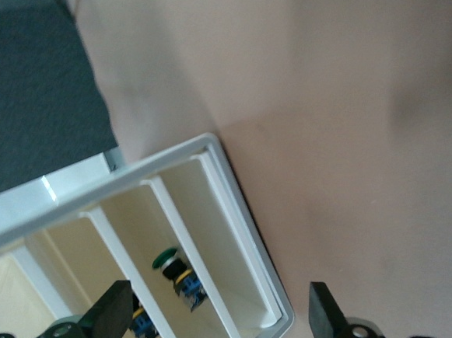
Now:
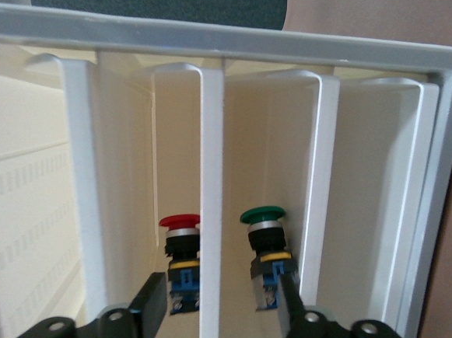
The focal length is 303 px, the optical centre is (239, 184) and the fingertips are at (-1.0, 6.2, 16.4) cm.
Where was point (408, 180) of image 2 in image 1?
[222, 201]
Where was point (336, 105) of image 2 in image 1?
[165, 188]
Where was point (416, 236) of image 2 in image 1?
[242, 223]
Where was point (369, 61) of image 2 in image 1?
[169, 162]
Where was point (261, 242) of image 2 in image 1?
[171, 273]
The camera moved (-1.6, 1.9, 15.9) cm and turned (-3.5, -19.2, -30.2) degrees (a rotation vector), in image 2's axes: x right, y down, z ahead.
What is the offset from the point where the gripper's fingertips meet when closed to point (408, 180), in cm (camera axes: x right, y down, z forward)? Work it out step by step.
Match in image 1: (222, 201)
Lens distortion: small
Without the rotation = (222, 201) rotated by (3.5, 19.2, 30.2) degrees = (319, 199)
Disparity in x = 319 - 408 = -89 px
Pixels from centre = 319 - 239 = 80 px
Depth = (focal length * move right - pixels from centre * move ahead) / disparity = (303 * (-1.6) - 80 * 15.9) / (-89) = (-484.8 - 1272) / (-89) = -1756.8 / (-89) = 19.7 cm
Right of the camera = (x - centre x) * depth / focal length = (408 - 239) * 19.7 / 303 = 11.0 cm
Down from the camera = (y - centre y) * depth / focal length = (180 - 184) * 19.7 / 303 = -0.3 cm
Offset = (right, down, depth) - fingertips = (11.0, -0.3, 19.7) - (-1.0, 6.2, 16.4) = (12.0, -6.5, 3.3) cm
Would closing now pinch that exact spot? no
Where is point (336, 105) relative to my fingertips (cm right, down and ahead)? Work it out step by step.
Match in image 1: (165, 188)
Lens distortion: small
Without the rotation = (165, 188) rotated by (3.5, 19.2, 30.2) degrees = (276, 159)
Disparity in x = 276 - 336 = -60 px
Pixels from centre = 276 - 239 = 37 px
Depth = (focal length * move right - pixels from centre * move ahead) / disparity = (303 * (-1.6) - 37 * 15.9) / (-60) = (-484.8 - 588.3) / (-60) = -1073.1 / (-60) = 17.9 cm
Right of the camera = (x - centre x) * depth / focal length = (336 - 239) * 17.9 / 303 = 5.7 cm
Down from the camera = (y - centre y) * depth / focal length = (105 - 184) * 17.9 / 303 = -4.7 cm
Offset = (right, down, depth) - fingertips = (5.7, -4.7, 17.9) - (-1.0, 6.2, 16.4) = (6.7, -10.9, 1.5) cm
Would closing now pinch that exact spot? no
